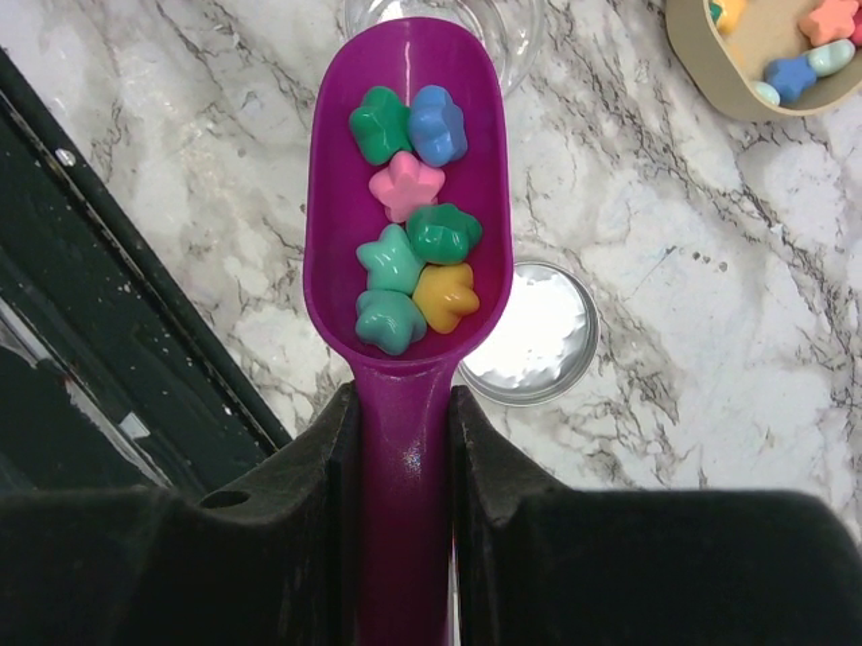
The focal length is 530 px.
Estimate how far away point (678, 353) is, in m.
0.32
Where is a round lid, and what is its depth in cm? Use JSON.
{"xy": [546, 338], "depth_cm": 31.3}
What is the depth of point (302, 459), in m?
0.09
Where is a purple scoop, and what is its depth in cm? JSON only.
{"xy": [406, 61], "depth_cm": 17.0}
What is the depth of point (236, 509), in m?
0.07
